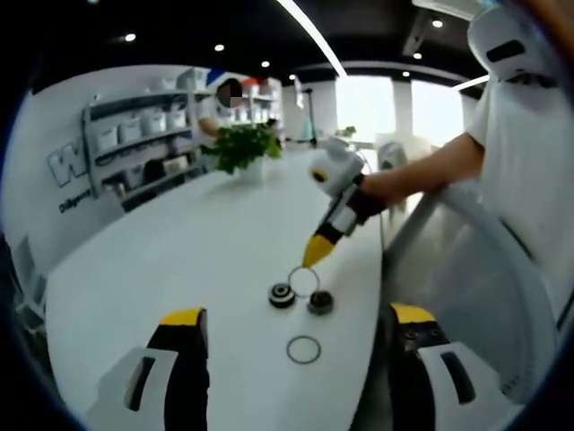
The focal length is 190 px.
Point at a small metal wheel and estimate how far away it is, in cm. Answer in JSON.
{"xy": [282, 296], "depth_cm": 27.9}
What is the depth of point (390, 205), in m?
0.288
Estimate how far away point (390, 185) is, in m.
0.268
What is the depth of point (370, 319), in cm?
24.1
